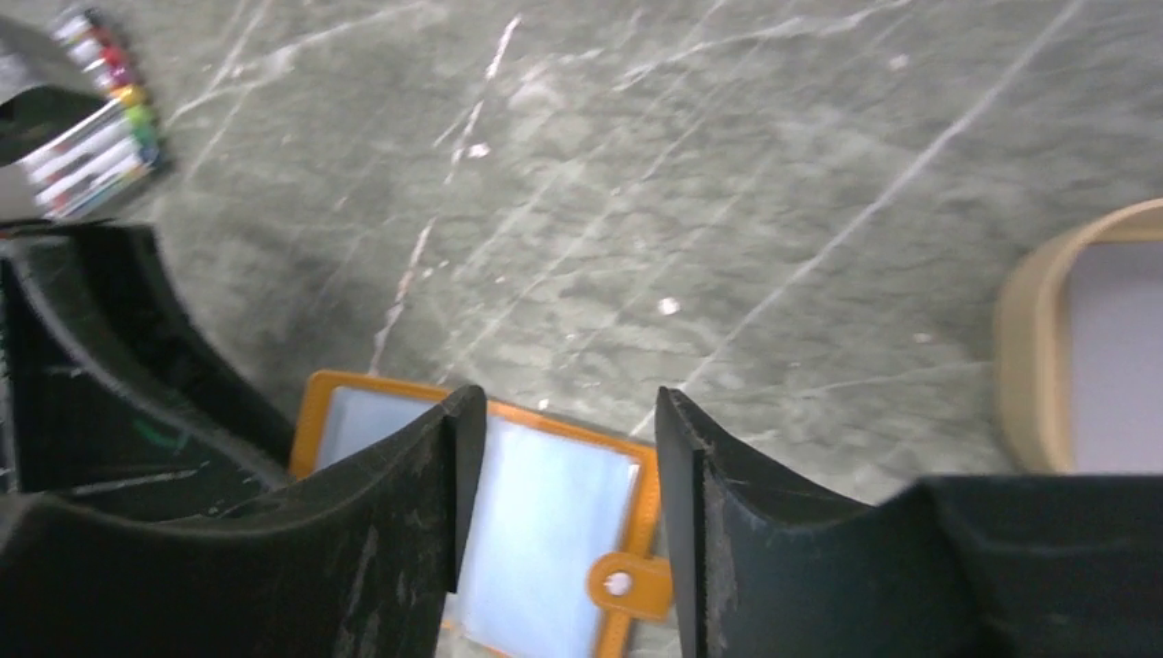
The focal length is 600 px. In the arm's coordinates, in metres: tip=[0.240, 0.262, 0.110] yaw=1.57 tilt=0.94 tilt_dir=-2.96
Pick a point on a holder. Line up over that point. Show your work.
Holder: pixel (550, 507)
Spot straight below the gripper: (641, 383)
Error right in the picture ≈ -0.037 m
Error up in the picture ≈ -0.053 m
Picture right, in the arm's axes = (cos(yaw), sin(yaw)) = (cos(1.57), sin(1.57)) = (0.001, 1.000)
Picture up, in the arm's axes = (-sin(yaw), cos(yaw)) = (-1.000, 0.001)
Move = error right * picture right + error up * picture up = -0.037 * (0.001, 1.000) + (-0.053) * (-1.000, 0.001) = (0.053, -0.037) m
Target = tip + move = (0.240, 0.262) + (0.053, -0.037) = (0.293, 0.225) m
Distance to move = sqrt(0.053^2 + (-0.037)^2) = 0.065 m
Lined up before moving (within 0.02 m)? 0.065 >= 0.02, so no
